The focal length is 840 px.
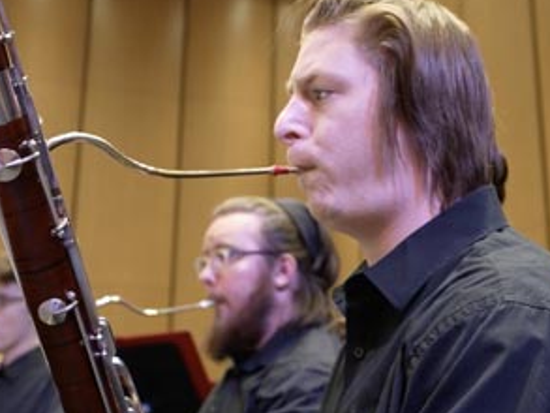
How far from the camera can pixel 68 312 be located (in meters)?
1.01

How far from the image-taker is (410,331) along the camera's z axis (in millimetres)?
925

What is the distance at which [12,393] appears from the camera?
2814 mm

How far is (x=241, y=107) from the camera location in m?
6.90

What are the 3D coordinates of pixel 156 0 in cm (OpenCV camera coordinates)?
(-97, -170, 696)

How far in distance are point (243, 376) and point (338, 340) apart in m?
0.26

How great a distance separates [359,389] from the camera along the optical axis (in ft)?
3.25

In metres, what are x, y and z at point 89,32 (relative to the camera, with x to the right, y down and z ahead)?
(-1.47, -1.38, 6.73)

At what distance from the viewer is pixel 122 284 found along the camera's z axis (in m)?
6.34

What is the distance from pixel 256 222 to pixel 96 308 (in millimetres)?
1312

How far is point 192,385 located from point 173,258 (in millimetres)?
3669

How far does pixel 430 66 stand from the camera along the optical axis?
42.9 inches

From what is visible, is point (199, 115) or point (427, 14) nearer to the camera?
point (427, 14)

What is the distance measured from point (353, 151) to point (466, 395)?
1.28ft

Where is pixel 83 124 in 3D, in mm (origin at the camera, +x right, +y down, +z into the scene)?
(-1462, -631, 6549)

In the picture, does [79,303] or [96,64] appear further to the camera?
[96,64]

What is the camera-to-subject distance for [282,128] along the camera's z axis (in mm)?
1110

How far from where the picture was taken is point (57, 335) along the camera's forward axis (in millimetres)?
1012

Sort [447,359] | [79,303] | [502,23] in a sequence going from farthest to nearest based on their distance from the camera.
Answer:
1. [502,23]
2. [79,303]
3. [447,359]

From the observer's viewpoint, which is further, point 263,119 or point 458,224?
point 263,119

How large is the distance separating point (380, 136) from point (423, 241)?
15cm

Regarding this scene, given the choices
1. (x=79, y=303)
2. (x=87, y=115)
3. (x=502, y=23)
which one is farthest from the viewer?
(x=87, y=115)

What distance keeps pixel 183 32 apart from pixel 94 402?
20.2 feet
